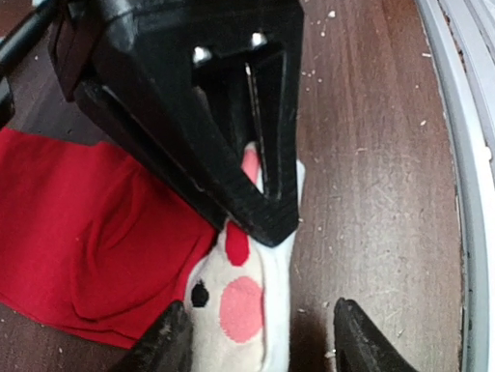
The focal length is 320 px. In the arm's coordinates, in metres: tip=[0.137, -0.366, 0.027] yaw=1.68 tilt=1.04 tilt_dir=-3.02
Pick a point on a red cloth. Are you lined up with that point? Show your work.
Red cloth: pixel (65, 231)
Spot straight below the gripper: (262, 315)
Offset right in the image ≈ -0.084 m
Offset up in the image ≈ 0.028 m
Image right, in the arm's axes = (cos(yaw), sin(yaw)) = (cos(1.68), sin(1.68)) = (-0.109, 0.994)
Image up, in the arm's axes = (-sin(yaw), cos(yaw)) = (-0.994, -0.109)
Move = offset right · image right + offset up · image up = -0.084 · (-0.109, 0.994) + 0.028 · (-0.994, -0.109) = (-0.019, -0.087) m
Goal = tip + move = (0.137, -0.366) + (-0.019, -0.087) = (0.118, -0.453) m
Distance to move = √((-0.019)² + (-0.087)²) = 0.089 m
Lined up (within 0.02 m)? 0.089 ≥ 0.02, so no
